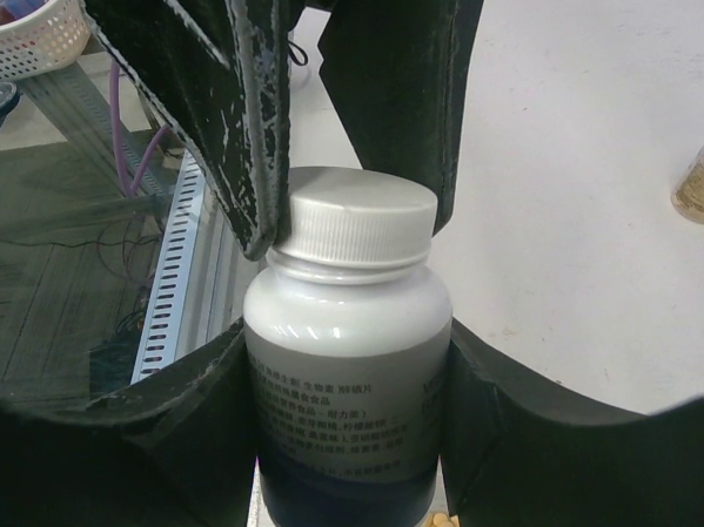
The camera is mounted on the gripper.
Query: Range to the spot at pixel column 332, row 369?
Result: About 94 mm.
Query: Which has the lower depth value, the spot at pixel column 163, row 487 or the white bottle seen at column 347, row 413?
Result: The spot at pixel column 163, row 487.
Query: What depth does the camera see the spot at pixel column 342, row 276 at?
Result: About 93 mm.
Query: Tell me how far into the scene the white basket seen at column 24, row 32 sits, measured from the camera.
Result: About 621 mm.
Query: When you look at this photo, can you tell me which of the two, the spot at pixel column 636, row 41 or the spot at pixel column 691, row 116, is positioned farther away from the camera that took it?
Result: The spot at pixel column 636, row 41.
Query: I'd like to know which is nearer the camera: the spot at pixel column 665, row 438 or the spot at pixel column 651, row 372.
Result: The spot at pixel column 665, row 438.
